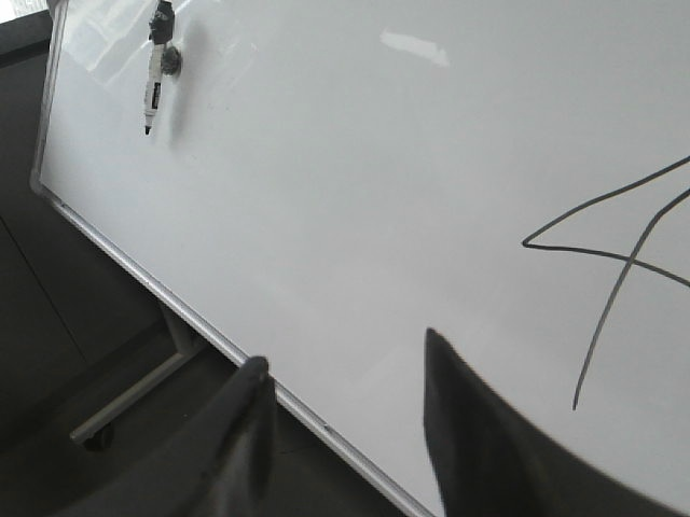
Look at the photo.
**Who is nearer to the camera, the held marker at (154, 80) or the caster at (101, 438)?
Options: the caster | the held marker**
the held marker

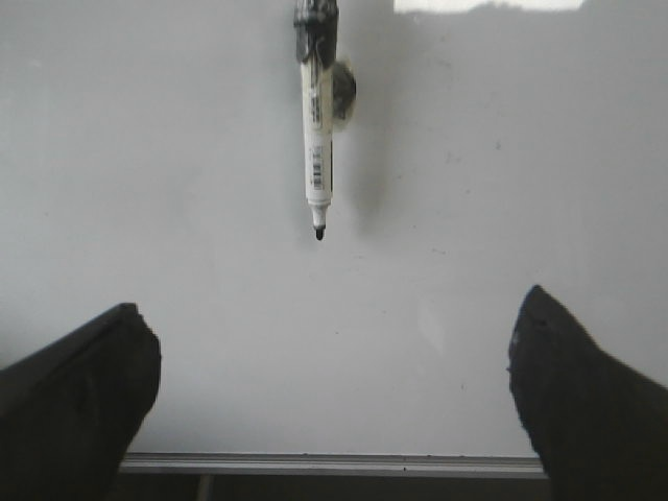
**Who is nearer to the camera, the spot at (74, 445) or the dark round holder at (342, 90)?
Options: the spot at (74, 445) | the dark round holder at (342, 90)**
the spot at (74, 445)

